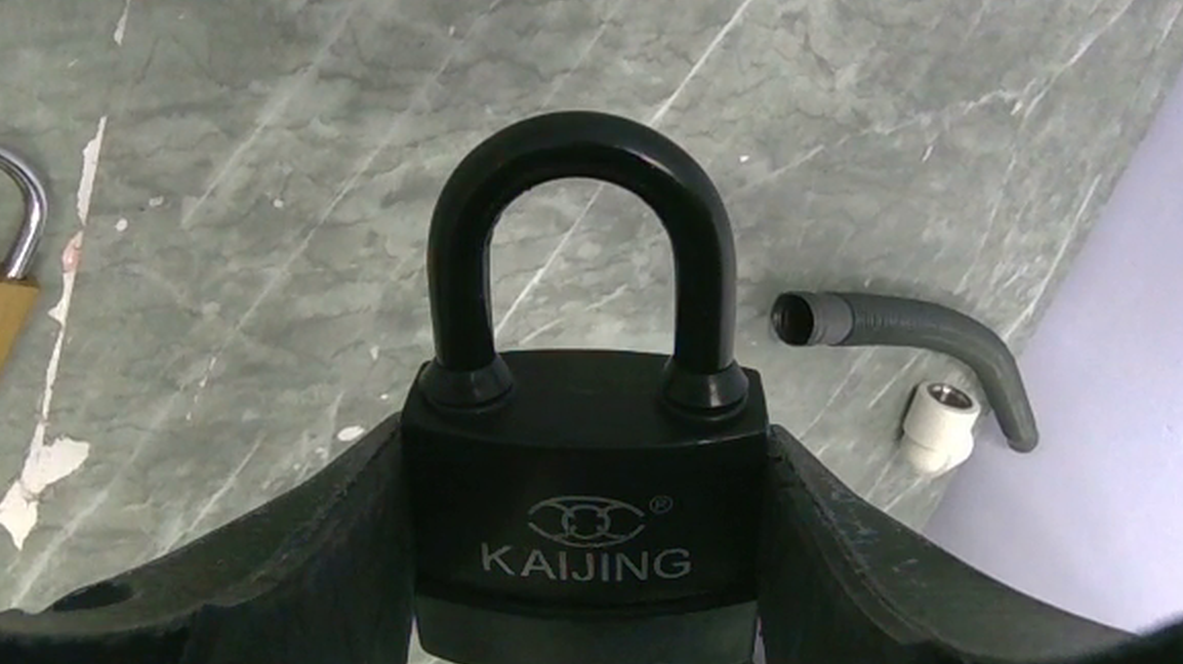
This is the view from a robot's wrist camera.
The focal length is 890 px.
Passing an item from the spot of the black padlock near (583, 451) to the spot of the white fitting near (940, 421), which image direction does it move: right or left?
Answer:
right
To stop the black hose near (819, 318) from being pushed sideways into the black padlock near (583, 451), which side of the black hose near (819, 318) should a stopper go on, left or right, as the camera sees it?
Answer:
left
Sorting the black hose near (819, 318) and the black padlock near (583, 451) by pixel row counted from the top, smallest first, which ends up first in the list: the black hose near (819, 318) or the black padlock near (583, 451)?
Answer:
the black hose
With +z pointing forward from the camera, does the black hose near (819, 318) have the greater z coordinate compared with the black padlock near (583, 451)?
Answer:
yes
